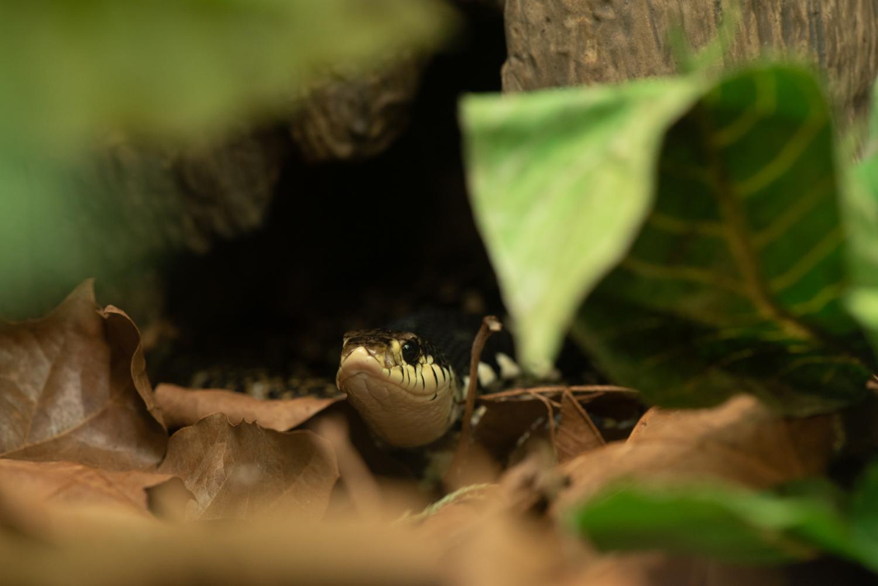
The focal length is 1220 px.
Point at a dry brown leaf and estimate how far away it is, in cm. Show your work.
Position in the image: (707, 450)
Opposite edges: (563, 466), (834, 434)
Size in the image = sqrt((834 - 563)^2 + (466 - 434)^2) = 273 px
True size: about 6.3 cm
Depth = focal length * true size / size in the image = 1220 * 6.3 / 273 = 28.2 cm
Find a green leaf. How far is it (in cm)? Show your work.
Position in the image: (562, 191)
Opposite edges: (520, 357), (604, 89)
Size in the image = sqrt((604 - 520)^2 + (357 - 89)^2) = 281 px
True size: about 5.6 cm
Depth = focal length * true size / size in the image = 1220 * 5.6 / 281 = 24.3 cm
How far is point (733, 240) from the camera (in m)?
0.261
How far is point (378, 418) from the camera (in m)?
0.402
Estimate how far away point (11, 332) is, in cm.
37.3
